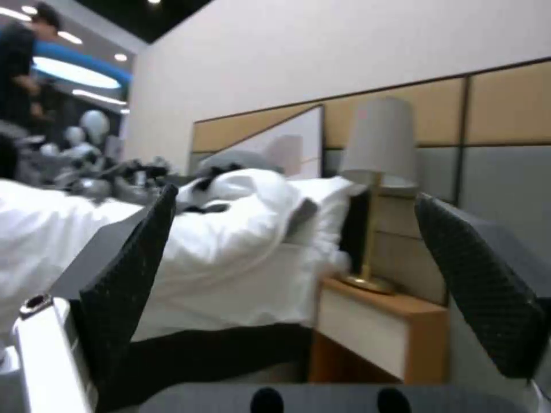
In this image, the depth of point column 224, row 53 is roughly 2264 mm.
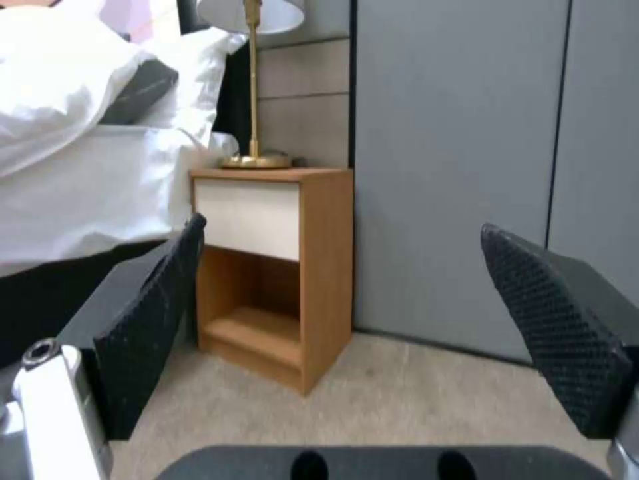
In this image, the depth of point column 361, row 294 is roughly 1103 mm.
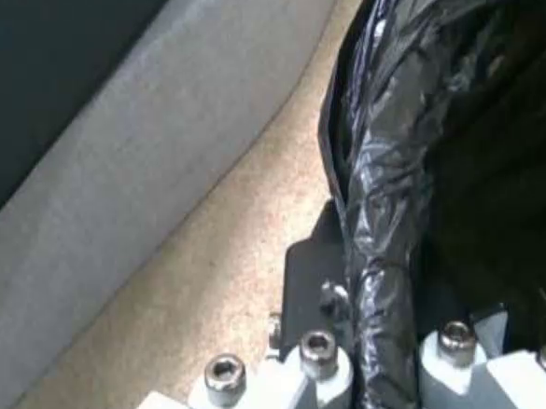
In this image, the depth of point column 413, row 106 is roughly 118 mm.
